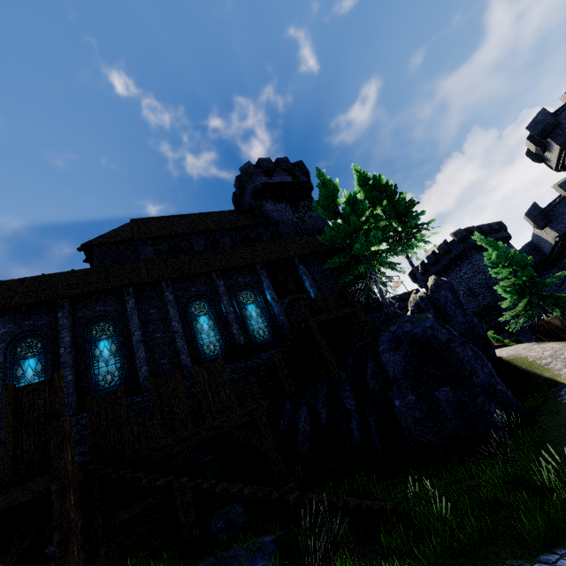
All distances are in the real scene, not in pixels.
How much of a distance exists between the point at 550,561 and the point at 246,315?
14.6m

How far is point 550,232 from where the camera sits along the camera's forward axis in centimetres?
2558

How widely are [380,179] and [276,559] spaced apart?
946 inches

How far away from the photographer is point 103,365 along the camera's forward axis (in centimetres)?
1385

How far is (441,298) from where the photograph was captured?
61.7ft

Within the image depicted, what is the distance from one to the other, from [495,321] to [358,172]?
96.7ft

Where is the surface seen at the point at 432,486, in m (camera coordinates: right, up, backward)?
(5.43, -7.43, -10.31)

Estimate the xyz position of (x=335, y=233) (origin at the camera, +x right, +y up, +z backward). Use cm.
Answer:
(343, 326, -1847)

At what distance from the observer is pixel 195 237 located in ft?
75.9

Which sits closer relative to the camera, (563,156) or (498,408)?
(498,408)

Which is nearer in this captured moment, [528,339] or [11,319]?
[11,319]

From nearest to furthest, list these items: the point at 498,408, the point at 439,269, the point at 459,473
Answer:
the point at 459,473 → the point at 498,408 → the point at 439,269

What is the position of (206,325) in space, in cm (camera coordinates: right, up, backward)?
(-443, -243, -1639)

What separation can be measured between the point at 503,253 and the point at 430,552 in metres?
25.5

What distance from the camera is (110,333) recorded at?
48.3 feet

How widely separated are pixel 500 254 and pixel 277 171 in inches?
884

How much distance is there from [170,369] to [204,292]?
493 centimetres

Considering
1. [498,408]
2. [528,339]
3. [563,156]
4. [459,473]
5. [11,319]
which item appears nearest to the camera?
[459,473]

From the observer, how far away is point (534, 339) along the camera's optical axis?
111ft

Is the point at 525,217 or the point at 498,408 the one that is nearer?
the point at 498,408

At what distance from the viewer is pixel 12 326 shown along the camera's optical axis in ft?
44.8

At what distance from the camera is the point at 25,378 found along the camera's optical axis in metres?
12.7

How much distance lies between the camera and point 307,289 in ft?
64.5
